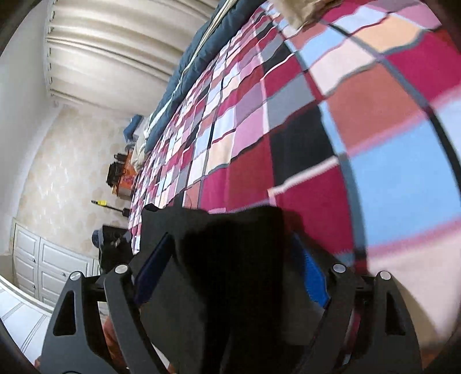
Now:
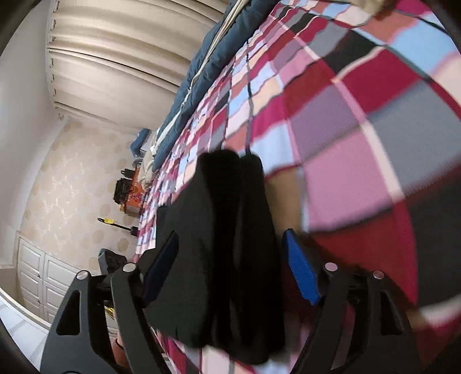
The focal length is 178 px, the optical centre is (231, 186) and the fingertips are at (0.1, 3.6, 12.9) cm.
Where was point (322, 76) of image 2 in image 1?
[257, 77]
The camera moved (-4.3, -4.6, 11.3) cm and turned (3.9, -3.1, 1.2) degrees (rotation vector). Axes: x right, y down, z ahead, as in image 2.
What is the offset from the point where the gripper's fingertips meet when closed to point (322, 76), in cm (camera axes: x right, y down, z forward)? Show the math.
Match in image 1: (257, 77)
Lens distortion: too large to triangulate
Depth by eye ≈ 14.5 cm
Right of the camera ≈ 9.9 cm
Down from the camera ≈ -11.9 cm
Offset = (right, down, depth) − fingertips = (9.9, -11.9, 14.5) − (0.1, 3.6, 12.9) = (9.8, -15.5, 1.6) cm
Between the fingers? no
